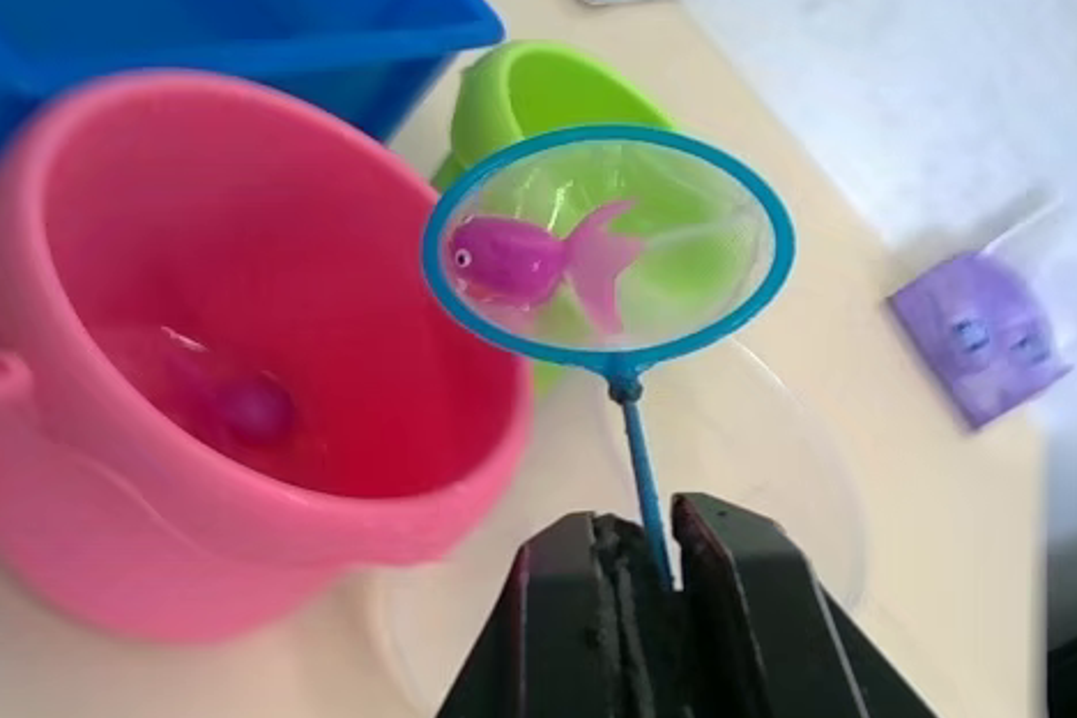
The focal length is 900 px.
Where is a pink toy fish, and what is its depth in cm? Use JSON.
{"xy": [509, 263], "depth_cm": 18.5}
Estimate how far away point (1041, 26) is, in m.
0.681
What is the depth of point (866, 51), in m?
0.732
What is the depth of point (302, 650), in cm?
24.7
